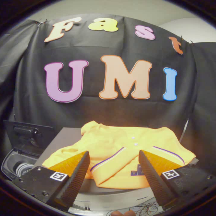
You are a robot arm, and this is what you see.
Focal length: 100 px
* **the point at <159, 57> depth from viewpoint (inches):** 22
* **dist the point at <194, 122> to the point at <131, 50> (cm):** 95
